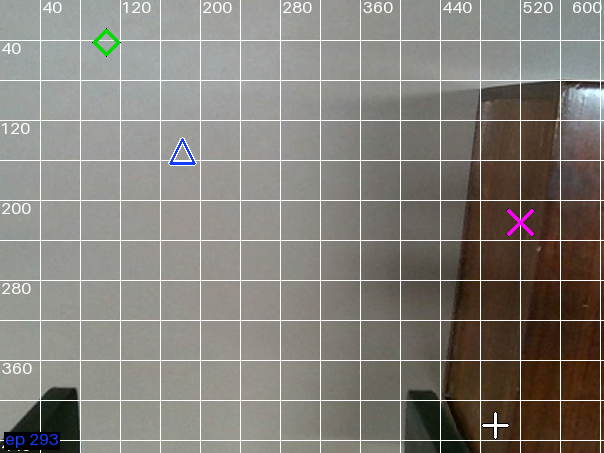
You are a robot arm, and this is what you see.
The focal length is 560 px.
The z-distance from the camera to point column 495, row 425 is 454 millimetres.
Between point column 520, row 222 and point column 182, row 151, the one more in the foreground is point column 520, row 222.
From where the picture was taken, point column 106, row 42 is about 583 millimetres away.
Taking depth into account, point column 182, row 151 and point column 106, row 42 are 142 millimetres apart.
